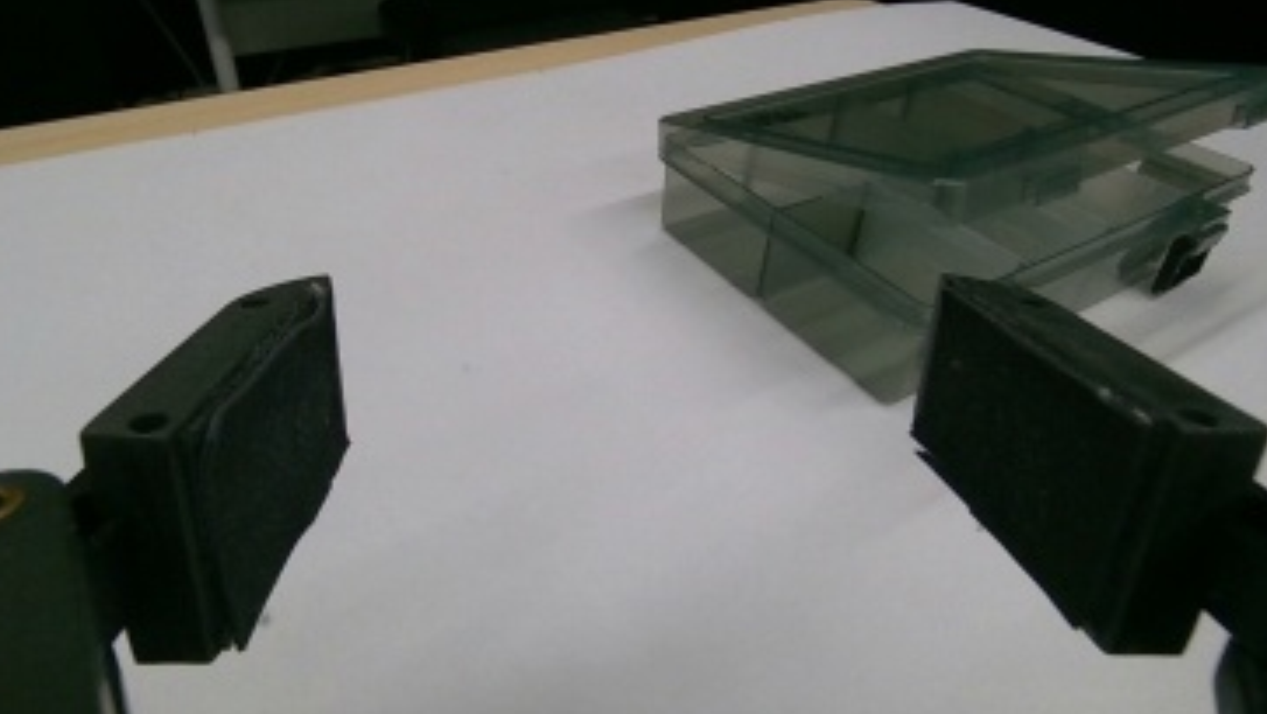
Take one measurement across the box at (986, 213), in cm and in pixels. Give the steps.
True span ≈ 21.5 cm
Opposite edges: (720, 270), (1237, 161)
Span in pixels = √((1237 - 720)² + (270 - 161)²) = 528 px
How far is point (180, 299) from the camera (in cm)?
27.5
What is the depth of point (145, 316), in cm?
26.7
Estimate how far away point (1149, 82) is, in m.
0.305
